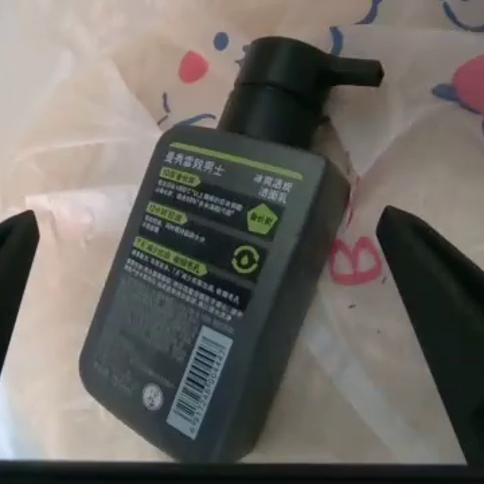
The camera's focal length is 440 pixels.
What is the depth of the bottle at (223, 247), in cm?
13.9
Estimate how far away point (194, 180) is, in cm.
14.8
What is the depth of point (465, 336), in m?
0.082
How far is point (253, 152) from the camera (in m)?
0.139
